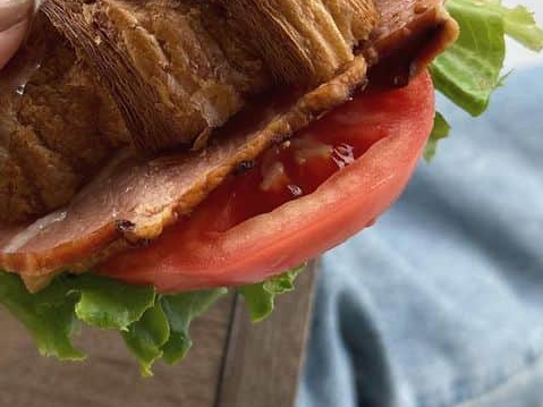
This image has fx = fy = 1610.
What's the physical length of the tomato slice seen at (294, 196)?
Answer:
7.2 centimeters
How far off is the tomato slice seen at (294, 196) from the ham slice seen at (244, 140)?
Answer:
1.7 centimeters
